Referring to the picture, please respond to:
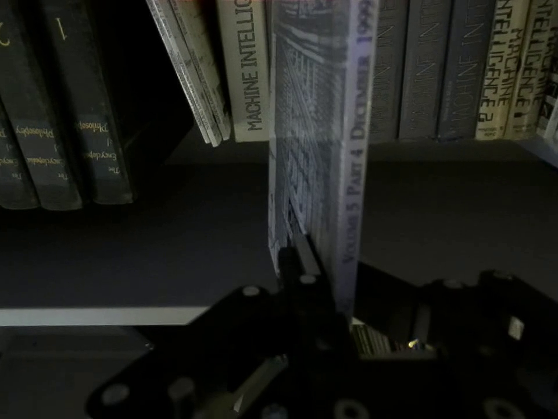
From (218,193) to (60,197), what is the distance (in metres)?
0.222

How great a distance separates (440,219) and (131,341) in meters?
0.644

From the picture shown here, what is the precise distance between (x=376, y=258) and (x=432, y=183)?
0.659 ft

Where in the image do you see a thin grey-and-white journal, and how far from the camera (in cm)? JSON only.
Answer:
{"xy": [356, 134], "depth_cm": 10.3}

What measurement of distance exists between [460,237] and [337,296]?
38.9cm

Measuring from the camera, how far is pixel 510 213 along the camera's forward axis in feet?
1.667

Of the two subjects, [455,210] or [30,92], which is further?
[455,210]

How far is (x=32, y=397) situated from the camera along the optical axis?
710 millimetres

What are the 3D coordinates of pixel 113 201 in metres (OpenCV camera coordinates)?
(-0.161, -0.008, 0.374)

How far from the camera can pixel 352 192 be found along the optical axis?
109 mm

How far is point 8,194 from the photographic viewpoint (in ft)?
1.188

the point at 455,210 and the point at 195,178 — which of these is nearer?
the point at 455,210

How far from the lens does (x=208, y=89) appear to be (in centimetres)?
36.0

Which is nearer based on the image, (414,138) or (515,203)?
(414,138)

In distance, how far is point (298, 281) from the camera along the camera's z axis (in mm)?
120

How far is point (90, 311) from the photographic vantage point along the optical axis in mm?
360

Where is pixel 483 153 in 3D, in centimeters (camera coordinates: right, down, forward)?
(30.4, -8.4, 62.2)

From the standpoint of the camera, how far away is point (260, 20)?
36.2 cm
